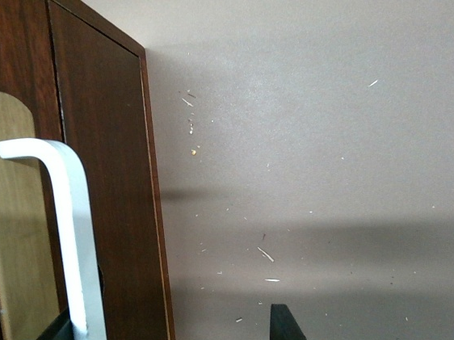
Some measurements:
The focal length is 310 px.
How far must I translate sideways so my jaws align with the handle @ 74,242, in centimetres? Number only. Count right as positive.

-3.9

